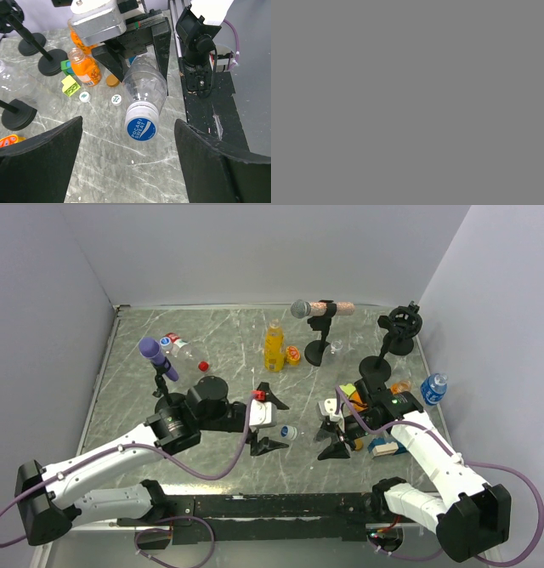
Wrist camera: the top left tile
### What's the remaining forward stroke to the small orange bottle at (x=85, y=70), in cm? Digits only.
26.2

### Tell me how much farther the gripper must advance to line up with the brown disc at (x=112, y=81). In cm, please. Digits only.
27.3

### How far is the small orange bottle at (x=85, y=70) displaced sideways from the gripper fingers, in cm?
12.9 to the left

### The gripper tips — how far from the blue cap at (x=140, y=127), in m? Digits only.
0.014

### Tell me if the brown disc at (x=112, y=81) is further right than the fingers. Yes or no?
No.

